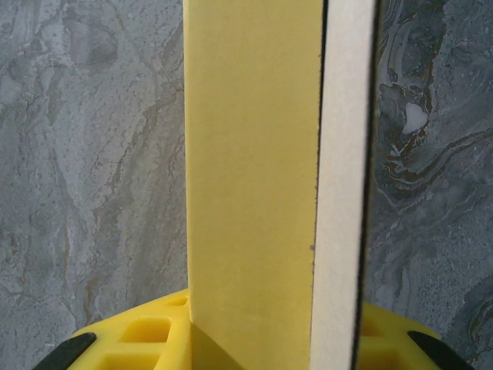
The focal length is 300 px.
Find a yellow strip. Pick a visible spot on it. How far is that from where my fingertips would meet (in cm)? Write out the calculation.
Where the fingertips would meet: at (250, 299), depth ≈ 9.3 cm
Yellow strip: at (252, 50), depth ≈ 6.0 cm
Forward = object depth - fingertip depth = 6.0 - 9.3 = -3.3 cm
Right of the fingertips ≈ 0.0 cm
Down from the fingertips ≈ -6.2 cm
Distance = sqrt(forward^2 + right^2 + down^2) = sqrt((-3.3)^2 + 0.0^2 + (-6.2)^2) = 7.0 cm
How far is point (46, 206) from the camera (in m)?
0.187
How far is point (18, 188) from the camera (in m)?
0.184
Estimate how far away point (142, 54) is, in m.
0.188
